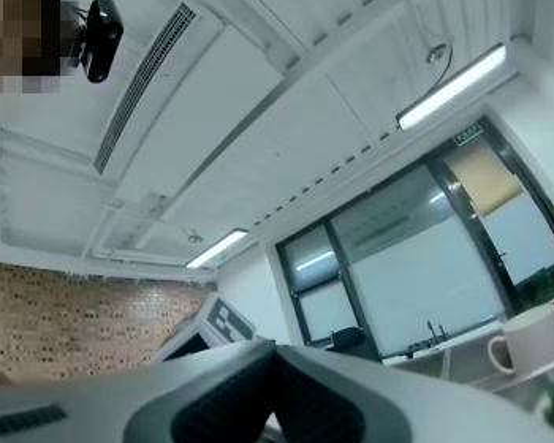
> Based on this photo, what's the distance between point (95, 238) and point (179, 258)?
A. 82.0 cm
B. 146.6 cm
B
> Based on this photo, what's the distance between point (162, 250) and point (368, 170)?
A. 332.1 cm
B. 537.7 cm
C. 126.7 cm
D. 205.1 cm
A
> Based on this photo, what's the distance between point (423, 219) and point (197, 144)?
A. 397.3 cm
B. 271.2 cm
B
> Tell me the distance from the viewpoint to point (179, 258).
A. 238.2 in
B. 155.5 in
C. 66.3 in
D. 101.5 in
B
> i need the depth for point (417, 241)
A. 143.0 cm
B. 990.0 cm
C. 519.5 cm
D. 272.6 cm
D
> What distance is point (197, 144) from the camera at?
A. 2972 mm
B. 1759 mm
B
